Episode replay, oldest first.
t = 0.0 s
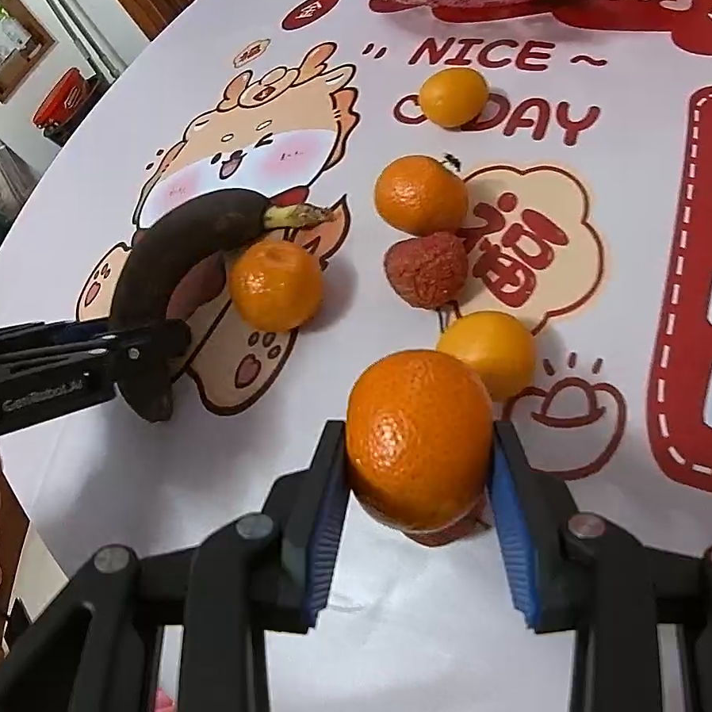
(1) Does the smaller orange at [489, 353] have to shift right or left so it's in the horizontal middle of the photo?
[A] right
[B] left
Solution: [B] left
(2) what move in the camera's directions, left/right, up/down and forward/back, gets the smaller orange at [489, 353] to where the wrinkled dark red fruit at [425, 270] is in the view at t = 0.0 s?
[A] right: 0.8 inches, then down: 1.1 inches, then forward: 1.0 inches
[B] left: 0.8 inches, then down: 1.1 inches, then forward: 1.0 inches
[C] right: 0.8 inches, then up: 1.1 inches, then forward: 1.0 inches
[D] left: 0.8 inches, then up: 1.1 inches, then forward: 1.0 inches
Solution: [D] left: 0.8 inches, then up: 1.1 inches, then forward: 1.0 inches
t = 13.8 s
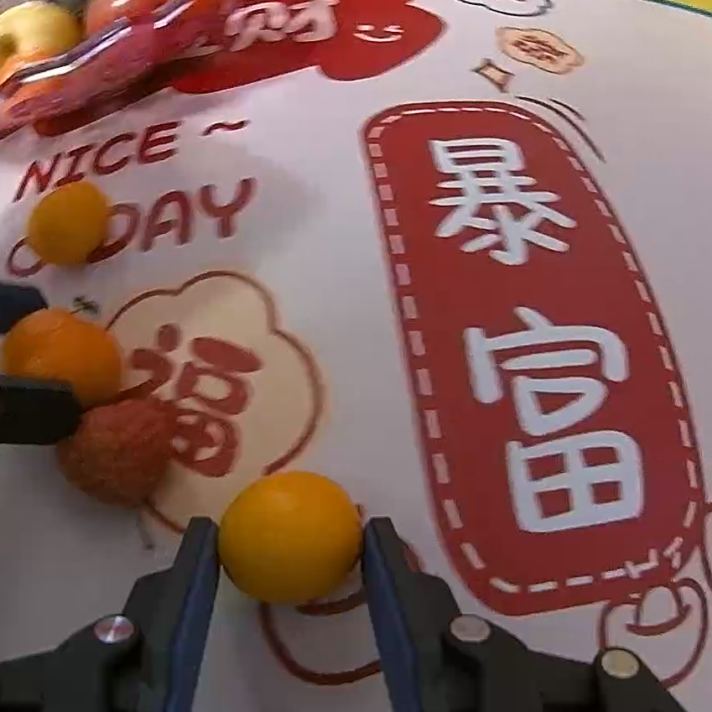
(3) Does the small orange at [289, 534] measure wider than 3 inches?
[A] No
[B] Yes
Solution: [A] No
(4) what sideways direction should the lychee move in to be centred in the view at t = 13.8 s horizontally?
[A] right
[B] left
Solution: [A] right
